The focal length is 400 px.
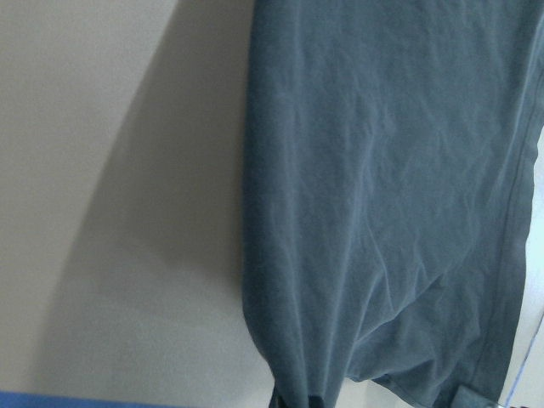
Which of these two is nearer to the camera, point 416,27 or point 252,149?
point 252,149

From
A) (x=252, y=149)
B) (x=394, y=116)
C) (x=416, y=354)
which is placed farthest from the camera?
(x=416, y=354)

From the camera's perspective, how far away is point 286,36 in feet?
0.566

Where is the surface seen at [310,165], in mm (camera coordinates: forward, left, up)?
(187, -18, 19)

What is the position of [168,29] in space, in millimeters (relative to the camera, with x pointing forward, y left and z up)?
(152, 40, 68)

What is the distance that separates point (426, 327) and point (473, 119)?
148mm

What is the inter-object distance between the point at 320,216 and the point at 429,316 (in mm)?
137

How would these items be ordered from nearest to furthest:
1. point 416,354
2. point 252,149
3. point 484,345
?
point 252,149 < point 416,354 < point 484,345

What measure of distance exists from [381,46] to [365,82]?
0.024m

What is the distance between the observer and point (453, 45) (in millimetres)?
253

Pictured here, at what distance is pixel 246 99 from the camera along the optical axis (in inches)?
7.06

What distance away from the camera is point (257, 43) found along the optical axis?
0.564ft

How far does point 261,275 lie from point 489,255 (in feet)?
0.772

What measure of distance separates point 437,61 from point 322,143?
0.366ft

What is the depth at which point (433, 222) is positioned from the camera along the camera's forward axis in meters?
0.257

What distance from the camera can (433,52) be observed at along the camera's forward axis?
239mm

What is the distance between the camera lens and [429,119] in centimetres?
24.3

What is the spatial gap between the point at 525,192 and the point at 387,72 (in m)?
0.203

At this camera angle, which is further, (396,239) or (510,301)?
(510,301)

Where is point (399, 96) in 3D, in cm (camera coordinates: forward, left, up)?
(22.5, -7.2, 6.2)

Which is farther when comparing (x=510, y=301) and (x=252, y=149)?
(x=510, y=301)

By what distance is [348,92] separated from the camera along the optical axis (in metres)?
0.197

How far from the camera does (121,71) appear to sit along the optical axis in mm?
144
